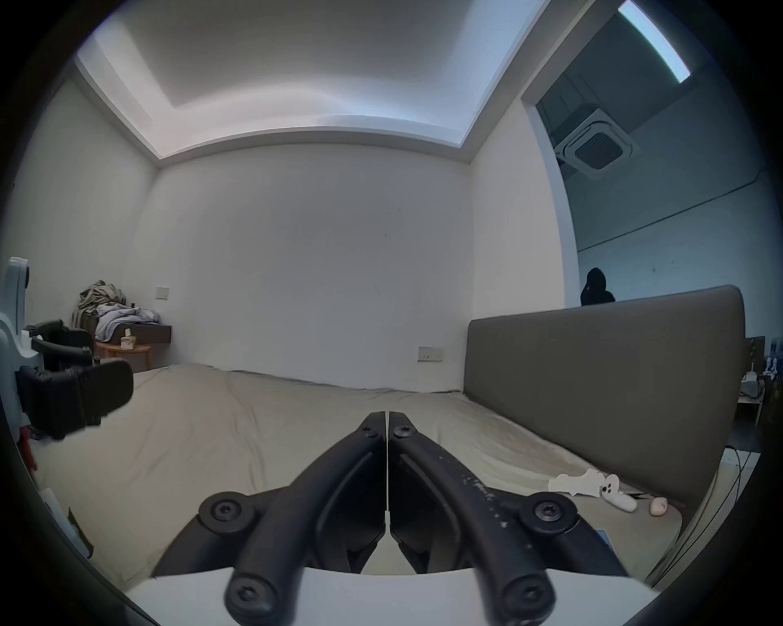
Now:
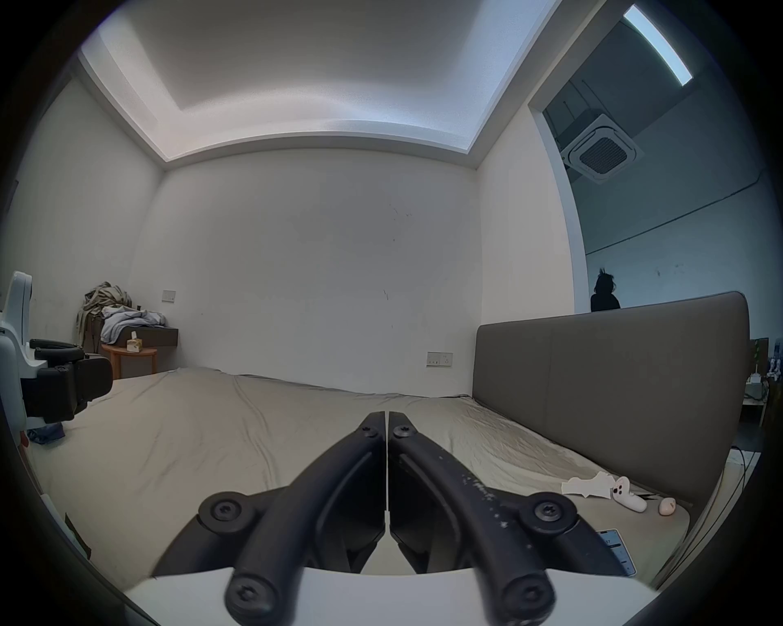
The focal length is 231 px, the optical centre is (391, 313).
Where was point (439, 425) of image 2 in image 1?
[428, 420]
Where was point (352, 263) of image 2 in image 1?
[343, 258]
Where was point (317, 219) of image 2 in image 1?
[309, 214]
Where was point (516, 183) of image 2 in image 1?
[508, 178]
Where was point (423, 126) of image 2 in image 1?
[416, 121]
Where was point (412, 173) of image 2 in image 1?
[405, 168]
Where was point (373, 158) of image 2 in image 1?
[366, 153]
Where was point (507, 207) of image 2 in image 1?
[499, 202]
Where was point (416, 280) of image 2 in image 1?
[408, 275]
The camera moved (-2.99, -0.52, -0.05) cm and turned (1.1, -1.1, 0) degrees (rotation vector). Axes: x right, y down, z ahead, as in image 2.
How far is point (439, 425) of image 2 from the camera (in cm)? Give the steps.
In image 1: (428, 420)
Lens distortion: too large to triangulate
Depth ≈ 93.7 cm
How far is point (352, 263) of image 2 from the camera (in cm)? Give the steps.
In image 1: (343, 258)
Lens distortion: small
With the camera's turn undone = (343, 258) rotated by (-1.1, 1.1, 0) degrees = (348, 263)
Parallax in x = 348 - 352 = -4 px, too small to triangulate
Depth ≈ 150.7 cm
